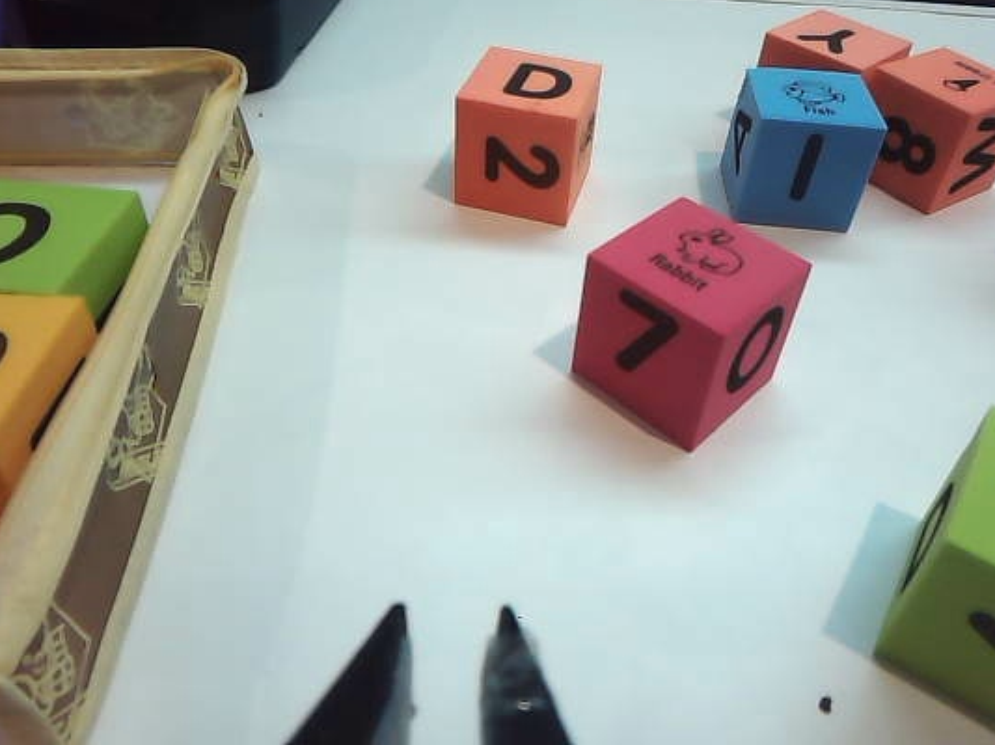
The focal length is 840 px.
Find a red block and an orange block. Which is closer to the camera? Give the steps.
Red block: pixel (690, 298), depth: about 24.5 cm
Orange block: pixel (524, 103), depth: about 33.0 cm
Comparison: 24.5 < 33.0
Closer: red block
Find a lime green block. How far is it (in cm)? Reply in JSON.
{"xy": [30, 237], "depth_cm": 24.1}
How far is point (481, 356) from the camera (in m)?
0.293
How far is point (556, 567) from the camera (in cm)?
23.2
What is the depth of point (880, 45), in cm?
40.0
